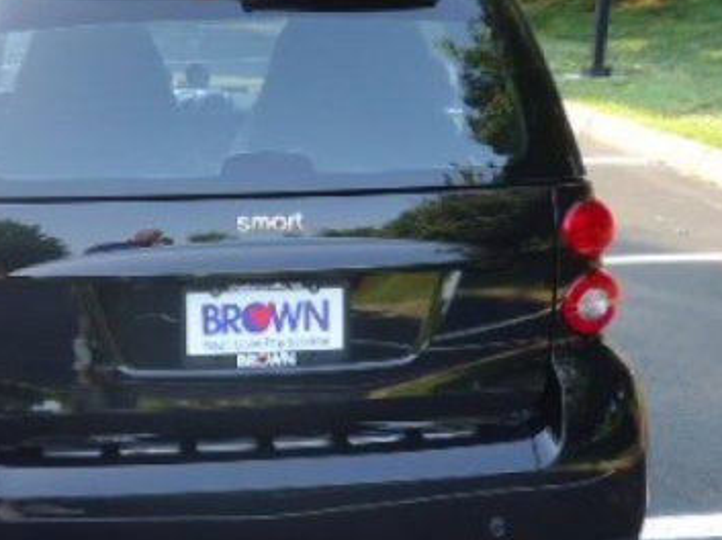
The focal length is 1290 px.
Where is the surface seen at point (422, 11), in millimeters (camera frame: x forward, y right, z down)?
(3072, 137, -601)

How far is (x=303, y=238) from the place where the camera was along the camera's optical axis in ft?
9.07

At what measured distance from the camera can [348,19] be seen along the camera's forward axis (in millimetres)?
3014

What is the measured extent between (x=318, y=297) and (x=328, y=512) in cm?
46

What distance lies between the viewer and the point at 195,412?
2743 millimetres

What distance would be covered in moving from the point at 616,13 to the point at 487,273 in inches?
729

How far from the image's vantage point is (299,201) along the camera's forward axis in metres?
2.78

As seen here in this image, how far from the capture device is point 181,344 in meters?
2.73

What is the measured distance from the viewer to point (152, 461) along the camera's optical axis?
8.94ft

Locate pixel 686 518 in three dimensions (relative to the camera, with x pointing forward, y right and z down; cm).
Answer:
(426, 103, 80)

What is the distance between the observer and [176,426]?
108 inches

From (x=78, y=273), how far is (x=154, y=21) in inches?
25.0

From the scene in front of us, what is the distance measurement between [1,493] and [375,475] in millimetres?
803

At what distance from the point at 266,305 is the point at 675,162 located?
8192mm

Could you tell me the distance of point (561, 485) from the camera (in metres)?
2.91

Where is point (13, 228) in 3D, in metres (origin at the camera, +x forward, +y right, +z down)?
(2.67, -0.74, -0.09)

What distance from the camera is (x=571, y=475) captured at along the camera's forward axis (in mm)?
2922

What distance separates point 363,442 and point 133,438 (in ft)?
1.66
